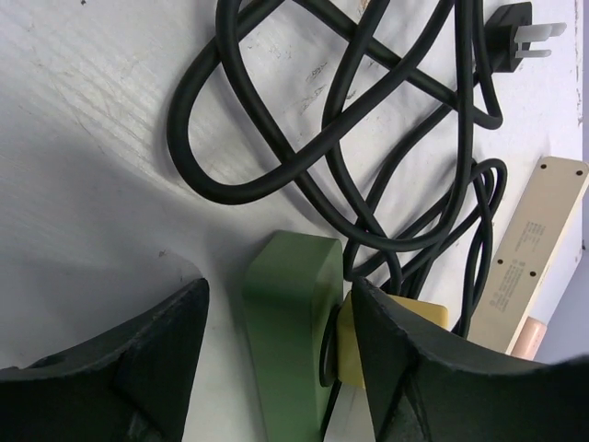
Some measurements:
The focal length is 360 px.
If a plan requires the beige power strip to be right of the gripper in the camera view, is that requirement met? Yes
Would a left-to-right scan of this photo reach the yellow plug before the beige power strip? Yes
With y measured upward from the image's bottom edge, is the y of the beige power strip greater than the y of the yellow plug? Yes
